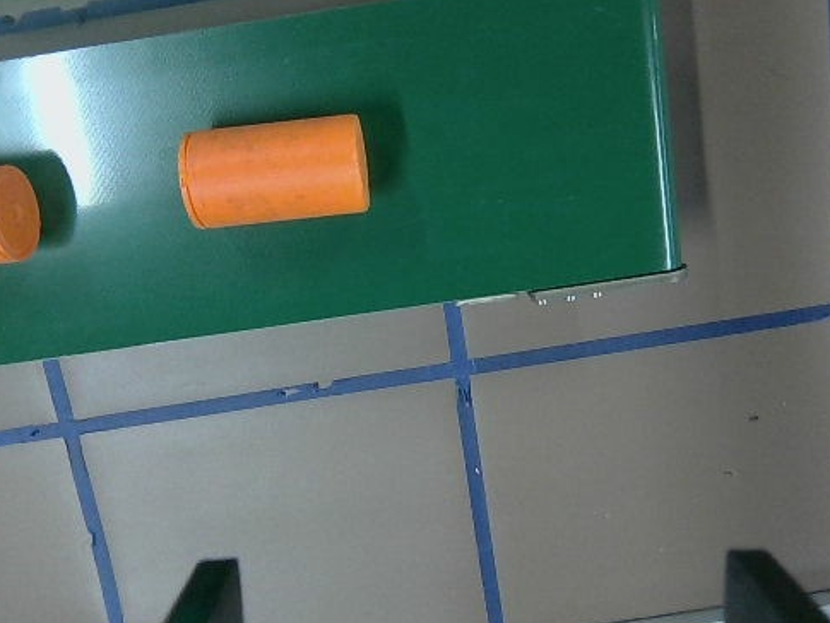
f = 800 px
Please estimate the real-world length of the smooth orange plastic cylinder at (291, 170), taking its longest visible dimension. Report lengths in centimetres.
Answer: I'd guess 8.4 cm.
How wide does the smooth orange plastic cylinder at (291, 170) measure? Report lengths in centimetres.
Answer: 4.4 cm or so.
